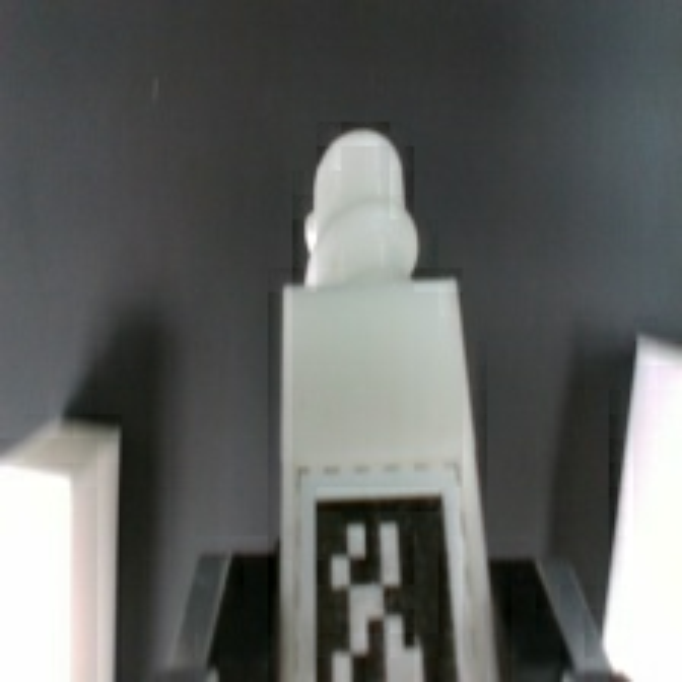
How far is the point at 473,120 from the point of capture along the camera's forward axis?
0.509ft

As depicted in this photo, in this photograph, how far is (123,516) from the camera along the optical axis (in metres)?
0.165

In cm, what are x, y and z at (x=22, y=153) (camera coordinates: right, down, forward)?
(-10.4, -3.3, 15.6)

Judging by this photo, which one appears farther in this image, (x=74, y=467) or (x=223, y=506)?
(x=223, y=506)

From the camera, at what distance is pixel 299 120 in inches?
6.09

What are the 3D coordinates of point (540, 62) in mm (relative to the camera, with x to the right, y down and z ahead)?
(62, -49, 153)

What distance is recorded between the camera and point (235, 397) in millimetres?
162

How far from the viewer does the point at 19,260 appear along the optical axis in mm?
159

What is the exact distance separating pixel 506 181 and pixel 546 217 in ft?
0.048

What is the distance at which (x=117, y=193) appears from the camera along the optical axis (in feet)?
0.515

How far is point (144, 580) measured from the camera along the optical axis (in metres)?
0.166

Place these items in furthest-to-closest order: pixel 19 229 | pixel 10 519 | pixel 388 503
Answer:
pixel 19 229 → pixel 10 519 → pixel 388 503

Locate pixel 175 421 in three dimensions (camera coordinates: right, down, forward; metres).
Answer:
(-0.058, 0.016, 0.162)

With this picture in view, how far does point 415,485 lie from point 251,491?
10.2cm

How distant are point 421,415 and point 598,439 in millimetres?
115

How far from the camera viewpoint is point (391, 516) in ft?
0.236

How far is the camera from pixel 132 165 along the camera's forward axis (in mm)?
156

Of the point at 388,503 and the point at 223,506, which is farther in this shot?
the point at 223,506

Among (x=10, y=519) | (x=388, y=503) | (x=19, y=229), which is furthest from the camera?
(x=19, y=229)

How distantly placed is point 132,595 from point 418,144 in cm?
13.0

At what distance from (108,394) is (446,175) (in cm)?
11.9

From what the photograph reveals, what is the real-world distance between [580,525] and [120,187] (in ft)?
0.546

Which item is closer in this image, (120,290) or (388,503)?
(388,503)
